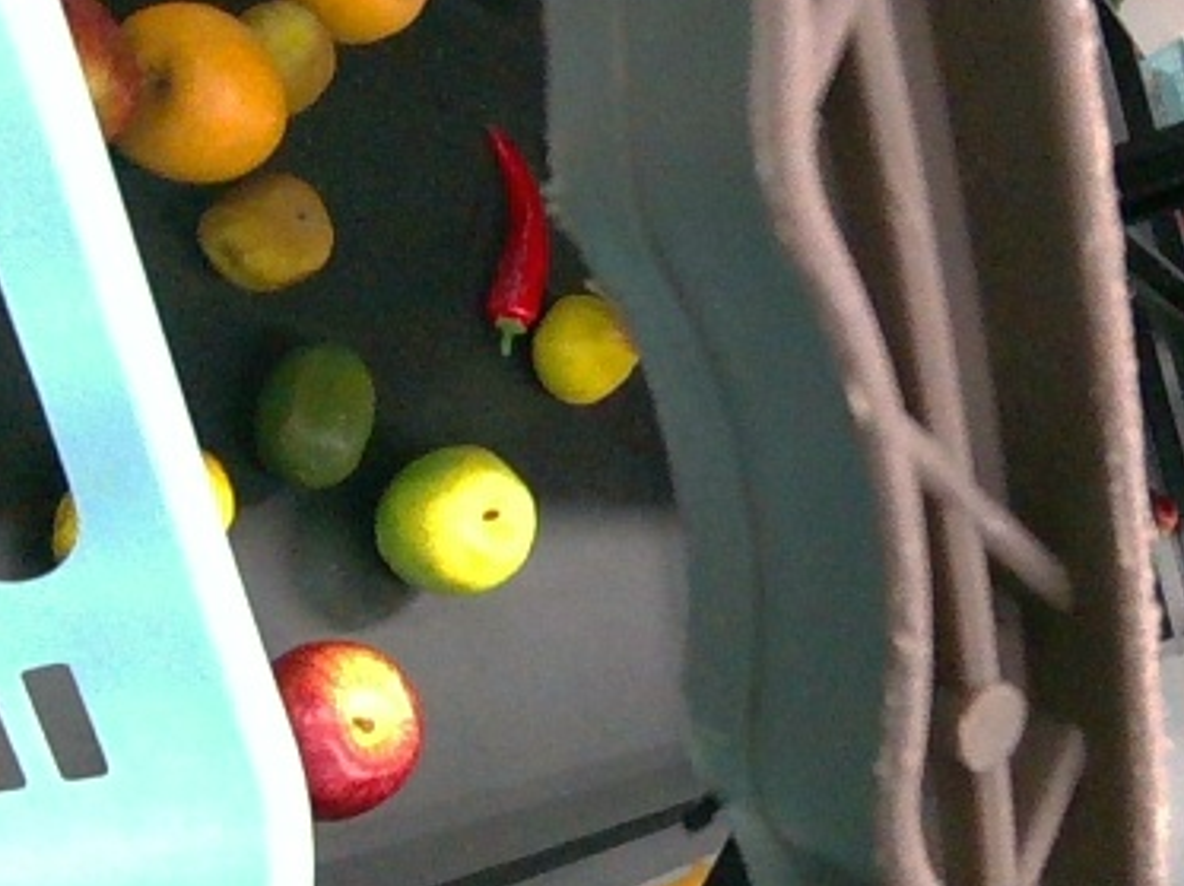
Looking at the lemon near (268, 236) and the green apple near (452, 525), which would measure shorter in length if you took a ruler to it?
The lemon.
in the image, relative to the lemon, is the green apple near (452, 525) left or right?
Right.
Express, in the camera's frame, the shift needed to bring the red apple near (353, 706) to the location of the green apple near (452, 525): left/right, up/down, forward/back. (Unit: cm) A rough figure will do.
Right by 2 cm; up by 8 cm; forward by 9 cm.
If someone slid the green apple near (452, 525) over to the lemon, would it travel up or down in the frame?
Up.
